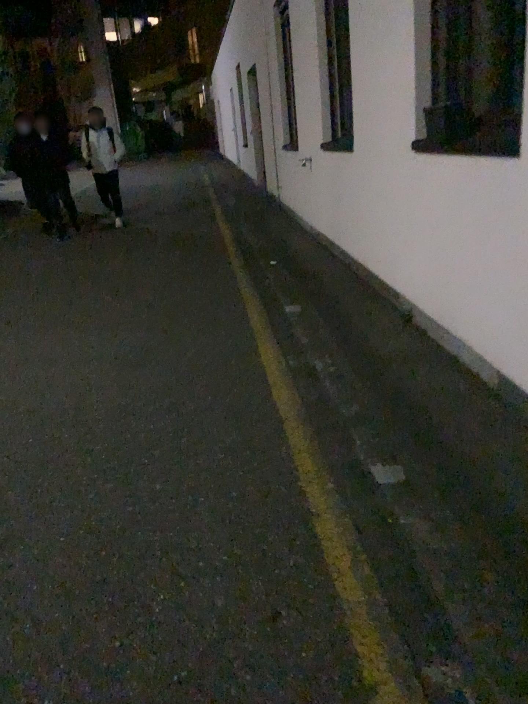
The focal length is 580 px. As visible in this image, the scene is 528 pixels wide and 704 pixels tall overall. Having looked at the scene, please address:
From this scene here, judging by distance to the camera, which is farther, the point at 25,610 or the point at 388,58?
the point at 388,58

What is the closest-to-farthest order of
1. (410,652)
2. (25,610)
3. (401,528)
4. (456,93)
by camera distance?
(410,652) → (25,610) → (401,528) → (456,93)

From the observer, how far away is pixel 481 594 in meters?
1.66

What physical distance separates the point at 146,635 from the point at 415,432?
1.37 metres

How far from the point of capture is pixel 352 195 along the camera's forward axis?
4930mm

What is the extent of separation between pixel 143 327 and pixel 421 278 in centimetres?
197

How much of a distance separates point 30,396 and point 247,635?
2126mm

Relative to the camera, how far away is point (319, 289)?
4.66 meters

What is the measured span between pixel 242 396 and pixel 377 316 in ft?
4.21

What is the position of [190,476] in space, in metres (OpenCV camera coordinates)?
(-0.30, 0.55, 2.43)

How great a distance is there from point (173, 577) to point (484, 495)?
110cm

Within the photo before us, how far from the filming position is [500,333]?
2.68m

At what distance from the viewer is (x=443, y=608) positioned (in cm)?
166

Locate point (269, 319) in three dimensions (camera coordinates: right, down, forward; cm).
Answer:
(5, -18, 418)

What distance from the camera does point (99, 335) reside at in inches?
163

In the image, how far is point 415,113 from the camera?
3.27 metres

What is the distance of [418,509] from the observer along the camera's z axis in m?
2.05

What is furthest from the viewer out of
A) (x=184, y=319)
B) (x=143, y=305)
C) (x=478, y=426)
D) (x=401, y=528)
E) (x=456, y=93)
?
(x=143, y=305)

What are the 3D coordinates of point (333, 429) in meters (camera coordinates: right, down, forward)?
(0.32, 0.39, 2.68)

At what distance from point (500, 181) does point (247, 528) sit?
5.84ft

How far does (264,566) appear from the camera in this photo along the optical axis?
1.90 metres

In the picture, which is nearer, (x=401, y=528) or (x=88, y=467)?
(x=401, y=528)

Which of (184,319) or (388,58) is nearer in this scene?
(388,58)
